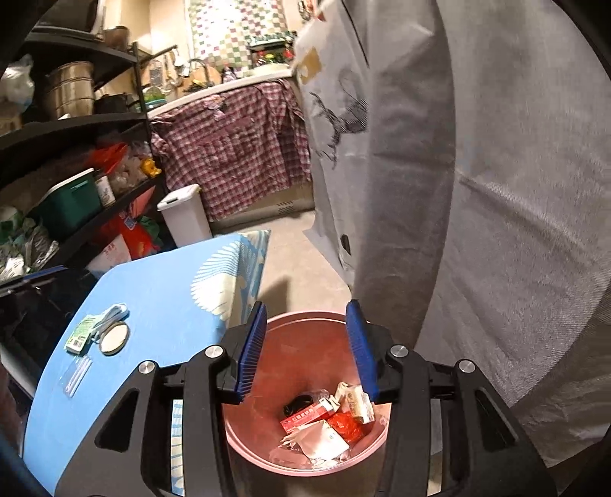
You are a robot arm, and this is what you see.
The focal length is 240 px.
Question: Give me the depth of the surface at (301, 218). Answer in centimeters.
Answer: Around 133.8 centimeters.

Question: nearer the camera? the surface at (445, 221) or the surface at (258, 105)
Answer: The surface at (445, 221).

Question: Is it the case that the surface at (314, 129) lies farther from the camera than the surface at (105, 241)? Write 1 for yes and 0 for no.
Answer: 0

